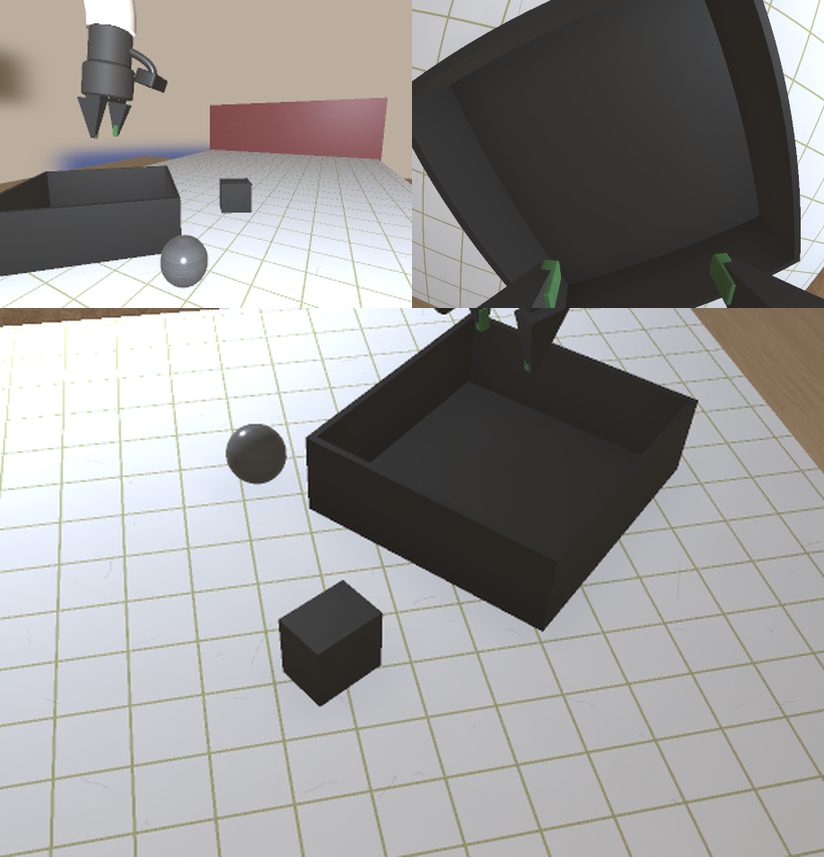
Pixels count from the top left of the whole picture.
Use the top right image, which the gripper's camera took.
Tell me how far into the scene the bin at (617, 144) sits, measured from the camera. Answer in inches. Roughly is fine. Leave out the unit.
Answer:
10
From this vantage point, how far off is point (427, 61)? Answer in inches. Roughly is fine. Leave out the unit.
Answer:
9
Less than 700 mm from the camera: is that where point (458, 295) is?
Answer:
yes
